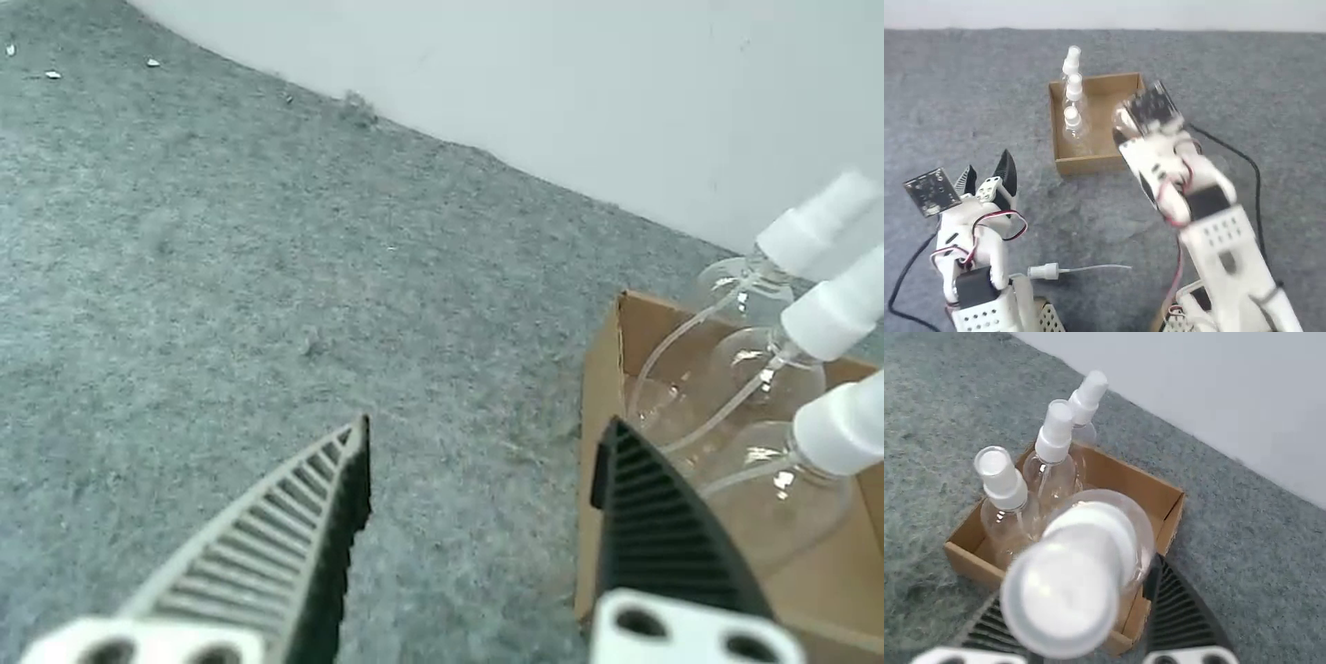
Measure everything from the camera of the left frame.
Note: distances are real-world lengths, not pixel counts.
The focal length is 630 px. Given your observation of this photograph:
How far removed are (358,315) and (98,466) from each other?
0.157m

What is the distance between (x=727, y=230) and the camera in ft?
1.750

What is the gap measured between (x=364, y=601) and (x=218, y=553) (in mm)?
189

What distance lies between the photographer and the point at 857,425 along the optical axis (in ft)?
0.592

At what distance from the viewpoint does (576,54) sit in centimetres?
48.3

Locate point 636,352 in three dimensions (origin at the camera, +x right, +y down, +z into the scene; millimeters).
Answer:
(119, 14, 368)

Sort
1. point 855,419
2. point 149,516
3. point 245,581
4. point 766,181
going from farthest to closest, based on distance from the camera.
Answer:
point 766,181 → point 149,516 → point 855,419 → point 245,581

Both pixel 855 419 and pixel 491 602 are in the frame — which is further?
pixel 491 602

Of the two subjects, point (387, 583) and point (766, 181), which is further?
point (766, 181)

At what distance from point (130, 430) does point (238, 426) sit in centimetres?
4.6

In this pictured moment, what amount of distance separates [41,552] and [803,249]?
12.54 inches

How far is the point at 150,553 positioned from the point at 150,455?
0.044 metres

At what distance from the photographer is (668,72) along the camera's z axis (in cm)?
46.8

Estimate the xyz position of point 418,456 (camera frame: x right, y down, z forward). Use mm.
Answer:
(-7, 64, 312)

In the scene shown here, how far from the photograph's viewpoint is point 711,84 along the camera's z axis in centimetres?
46.3

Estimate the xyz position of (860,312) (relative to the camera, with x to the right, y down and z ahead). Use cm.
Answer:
(13.7, -0.6, 20.1)

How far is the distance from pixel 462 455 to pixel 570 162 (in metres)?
0.321

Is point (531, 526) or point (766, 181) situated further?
point (766, 181)

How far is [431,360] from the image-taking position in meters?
0.361

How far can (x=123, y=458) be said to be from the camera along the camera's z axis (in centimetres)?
27.1

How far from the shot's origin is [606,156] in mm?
530

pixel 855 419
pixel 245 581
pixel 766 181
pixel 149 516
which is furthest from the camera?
pixel 766 181

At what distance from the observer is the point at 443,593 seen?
0.886 ft
